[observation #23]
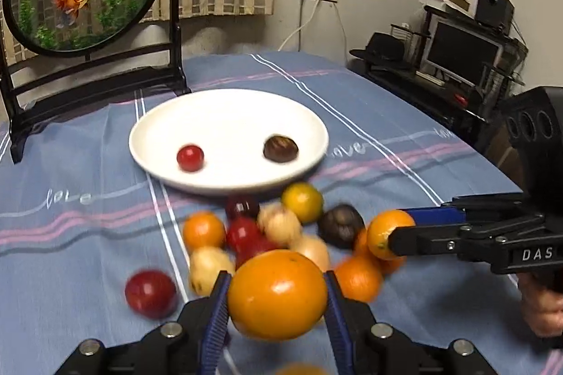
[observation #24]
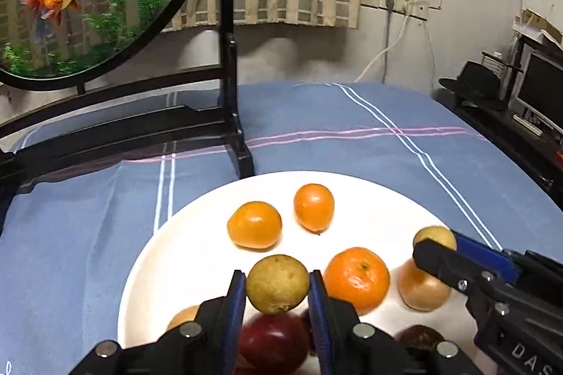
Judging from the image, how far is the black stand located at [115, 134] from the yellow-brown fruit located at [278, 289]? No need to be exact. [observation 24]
about 29cm

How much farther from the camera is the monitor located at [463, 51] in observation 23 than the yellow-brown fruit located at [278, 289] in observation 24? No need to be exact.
97cm

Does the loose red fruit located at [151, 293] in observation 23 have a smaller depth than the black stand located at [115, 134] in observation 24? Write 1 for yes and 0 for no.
1

